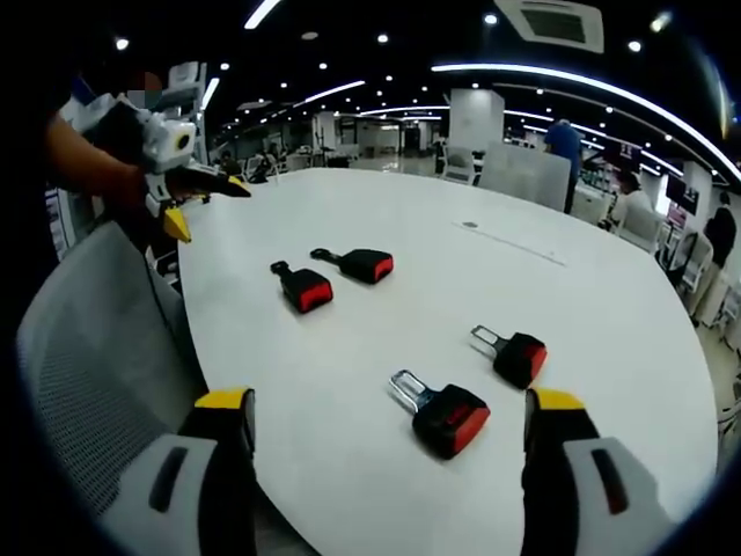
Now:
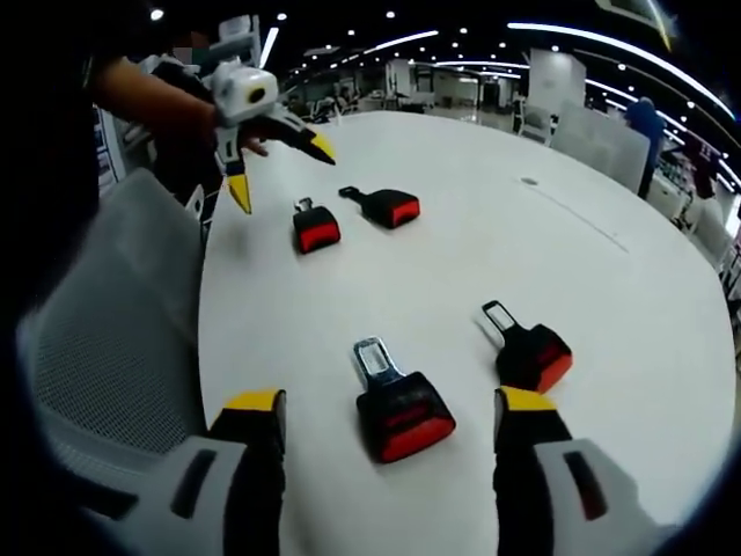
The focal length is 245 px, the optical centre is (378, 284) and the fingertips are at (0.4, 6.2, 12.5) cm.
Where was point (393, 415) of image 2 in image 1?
[449, 416]
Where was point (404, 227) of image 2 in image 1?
[383, 280]
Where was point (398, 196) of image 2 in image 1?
[373, 254]
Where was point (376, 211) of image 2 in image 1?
[358, 269]
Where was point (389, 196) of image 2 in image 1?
[364, 255]
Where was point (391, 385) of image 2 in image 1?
[435, 398]
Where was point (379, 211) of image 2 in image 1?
[361, 269]
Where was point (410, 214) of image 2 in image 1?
[387, 269]
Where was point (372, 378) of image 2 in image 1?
[415, 399]
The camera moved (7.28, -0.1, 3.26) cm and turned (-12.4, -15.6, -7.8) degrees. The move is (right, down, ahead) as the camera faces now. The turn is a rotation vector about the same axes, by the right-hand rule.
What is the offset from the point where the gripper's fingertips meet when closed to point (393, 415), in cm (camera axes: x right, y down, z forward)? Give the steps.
Same point in image 1: (449, 416)
Lens distortion: significant, but it mostly cancels in the depth
Without the rotation = (449, 416) rotated by (12.4, 15.6, 7.8) degrees = (502, 377)
Disparity in x = 502 - 393 = 109 px
Pixels from centre = 502 - 378 = 124 px
Depth = (focal length * move right - pixels from centre * move ahead) / disparity = (245 * 7.28 - 124 * 3.26) / 109 = (1783.6 - 404.24) / 109 = 1379.36 / 109 = 12.7 cm
Right of the camera ≈ 0.9 cm
Down from the camera ≈ 7.6 cm
From the fingertips = (right, down, depth) - fingertips = (0.9, 7.6, 12.7) - (0.4, 6.2, 12.5) = (0.5, 1.4, 0.2) cm
Between the fingers? maybe
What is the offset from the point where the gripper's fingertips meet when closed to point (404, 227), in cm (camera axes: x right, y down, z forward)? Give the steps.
Same point in image 1: (383, 280)
Lens distortion: small
Without the rotation = (383, 280) rotated by (12.4, 15.6, 7.8) degrees = (457, 230)
Disparity in x = 457 - 404 = 53 px
Pixels from centre = 457 - 378 = 79 px
Depth = (focal length * move right - pixels from centre * move ahead) / disparity = (245 * 7.28 - 79 * 3.26) / 53 = (1783.6 - 257.54) / 53 = 1526.06 / 53 = 28.8 cm
Right of the camera = (x - centre x) * depth / focal length = (404 - 378) * 28.8 / 245 = 3.1 cm
Down from the camera = (y - centre y) * depth / focal length = (227 - 284) * 28.8 / 245 = -6.7 cm
From the fingertips = (right, down, depth) - fingertips = (3.1, -6.7, 28.8) - (0.4, 6.2, 12.5) = (2.7, -12.9, 16.3) cm
Between the fingers? no
